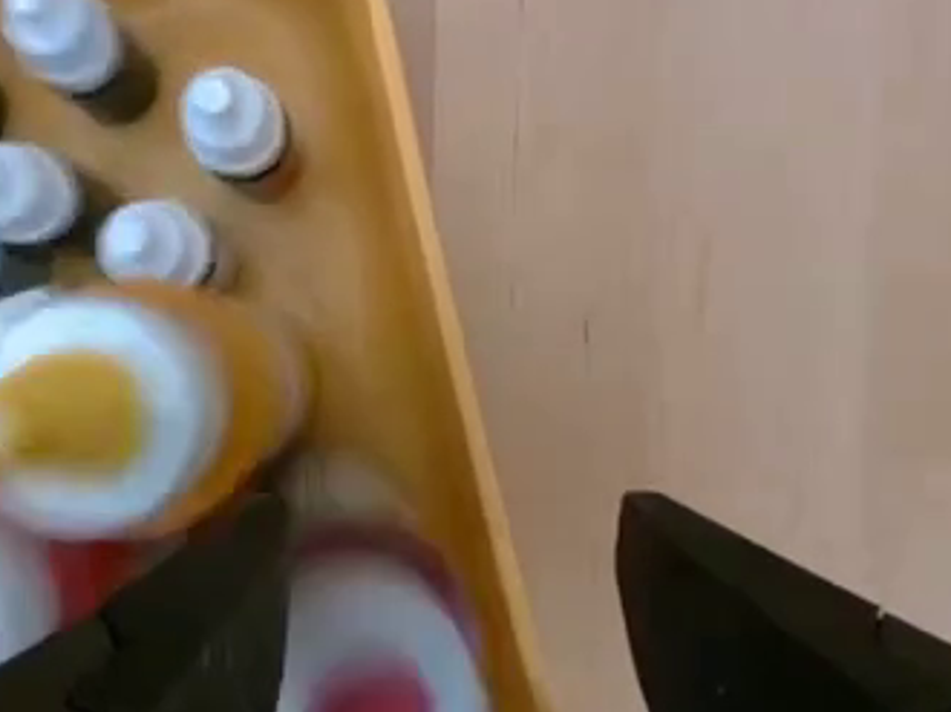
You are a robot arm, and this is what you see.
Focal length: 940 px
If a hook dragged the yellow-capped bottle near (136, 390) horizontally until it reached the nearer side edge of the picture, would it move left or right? Left.
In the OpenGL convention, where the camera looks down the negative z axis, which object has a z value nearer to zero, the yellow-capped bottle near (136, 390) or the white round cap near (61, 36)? The yellow-capped bottle.
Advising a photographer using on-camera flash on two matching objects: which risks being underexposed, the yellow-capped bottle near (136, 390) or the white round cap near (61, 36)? The white round cap.
